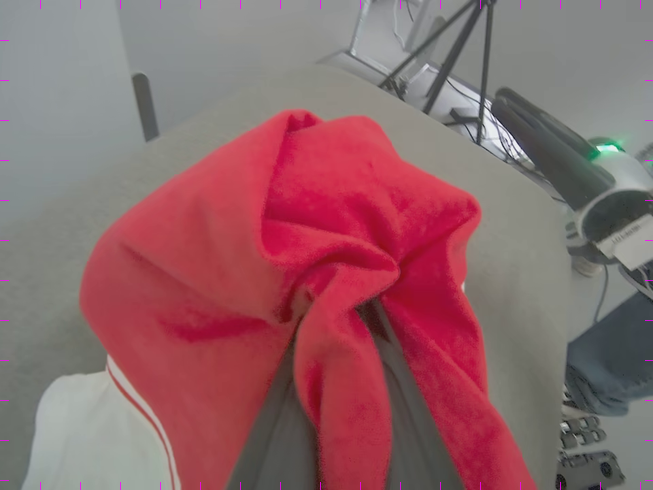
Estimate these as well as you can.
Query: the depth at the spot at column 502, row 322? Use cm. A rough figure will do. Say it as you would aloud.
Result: thirty-four centimetres
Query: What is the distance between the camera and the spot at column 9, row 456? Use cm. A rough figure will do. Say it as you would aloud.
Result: nineteen centimetres
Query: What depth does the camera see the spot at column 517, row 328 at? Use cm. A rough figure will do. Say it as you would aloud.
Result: thirty-four centimetres
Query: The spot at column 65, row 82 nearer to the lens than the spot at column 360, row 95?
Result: yes
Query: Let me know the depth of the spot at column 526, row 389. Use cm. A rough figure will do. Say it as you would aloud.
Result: thirty centimetres
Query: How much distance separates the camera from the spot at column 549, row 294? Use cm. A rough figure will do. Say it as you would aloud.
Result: thirty-eight centimetres
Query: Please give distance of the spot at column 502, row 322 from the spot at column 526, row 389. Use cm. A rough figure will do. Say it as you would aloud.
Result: six centimetres
